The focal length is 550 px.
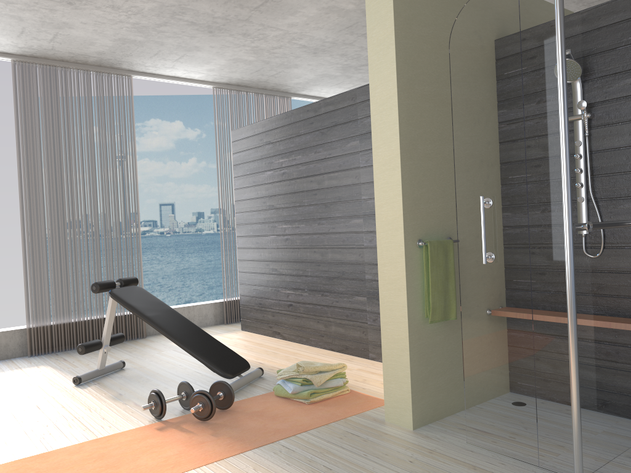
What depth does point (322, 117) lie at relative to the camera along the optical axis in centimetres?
463

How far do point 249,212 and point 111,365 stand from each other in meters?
2.06

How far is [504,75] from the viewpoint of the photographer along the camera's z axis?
91.4 inches

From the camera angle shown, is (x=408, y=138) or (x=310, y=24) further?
(x=310, y=24)

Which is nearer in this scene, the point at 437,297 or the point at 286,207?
the point at 437,297

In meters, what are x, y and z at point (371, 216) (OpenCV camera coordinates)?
(0.43, -0.15, 4.22)

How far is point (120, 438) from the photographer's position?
2884mm

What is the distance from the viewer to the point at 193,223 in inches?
1353

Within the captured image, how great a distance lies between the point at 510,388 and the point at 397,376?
0.65 meters

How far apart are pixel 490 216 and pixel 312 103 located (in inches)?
105

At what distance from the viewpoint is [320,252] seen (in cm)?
474

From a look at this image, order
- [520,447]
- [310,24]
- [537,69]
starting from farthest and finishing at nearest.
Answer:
[310,24], [520,447], [537,69]

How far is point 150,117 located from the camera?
1337 inches

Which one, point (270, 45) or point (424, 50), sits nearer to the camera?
point (424, 50)

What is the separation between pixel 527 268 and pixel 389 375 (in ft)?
3.29

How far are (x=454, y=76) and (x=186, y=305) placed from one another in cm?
442

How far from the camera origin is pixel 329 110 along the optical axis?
14.9ft

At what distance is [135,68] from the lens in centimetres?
554

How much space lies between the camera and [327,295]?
4.69 metres

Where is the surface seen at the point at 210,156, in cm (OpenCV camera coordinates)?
(-663, -508, 3450)

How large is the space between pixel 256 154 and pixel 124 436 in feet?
10.5

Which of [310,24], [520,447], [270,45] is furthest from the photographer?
[270,45]

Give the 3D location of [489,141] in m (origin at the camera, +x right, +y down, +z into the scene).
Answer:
(0.76, -0.42, 2.40)
